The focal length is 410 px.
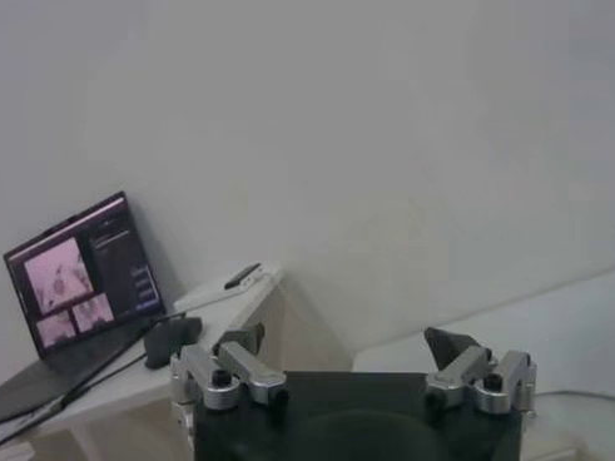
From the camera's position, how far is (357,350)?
2.518ft

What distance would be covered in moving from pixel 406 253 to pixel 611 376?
335 mm

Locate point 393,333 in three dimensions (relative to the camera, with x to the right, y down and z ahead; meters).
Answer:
(0.157, 0.187, 0.738)

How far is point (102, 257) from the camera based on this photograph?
0.842 meters

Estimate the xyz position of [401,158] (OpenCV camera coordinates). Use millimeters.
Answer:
(153, -116, 661)

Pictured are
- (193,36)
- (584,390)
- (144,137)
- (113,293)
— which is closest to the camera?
(584,390)

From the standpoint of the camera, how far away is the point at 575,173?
1.954ft

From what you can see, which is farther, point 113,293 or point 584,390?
point 113,293

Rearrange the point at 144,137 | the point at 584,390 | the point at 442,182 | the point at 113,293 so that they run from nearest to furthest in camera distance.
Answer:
the point at 584,390 < the point at 442,182 < the point at 144,137 < the point at 113,293

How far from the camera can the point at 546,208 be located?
2.027ft

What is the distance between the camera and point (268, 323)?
0.806m

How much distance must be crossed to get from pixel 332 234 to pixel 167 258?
1.123 ft

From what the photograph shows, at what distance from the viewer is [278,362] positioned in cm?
82.2

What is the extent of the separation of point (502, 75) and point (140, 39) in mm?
607

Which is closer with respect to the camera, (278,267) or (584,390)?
(584,390)

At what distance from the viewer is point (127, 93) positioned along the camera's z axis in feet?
2.518

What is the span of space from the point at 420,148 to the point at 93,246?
660mm

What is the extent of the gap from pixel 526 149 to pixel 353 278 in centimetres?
35.0

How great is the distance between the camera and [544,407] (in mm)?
441

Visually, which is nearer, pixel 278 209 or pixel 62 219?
pixel 278 209

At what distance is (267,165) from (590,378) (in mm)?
558

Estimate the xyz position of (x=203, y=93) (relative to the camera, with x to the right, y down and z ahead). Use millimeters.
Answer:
(-180, -238, 727)

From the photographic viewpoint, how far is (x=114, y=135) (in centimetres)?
79.6
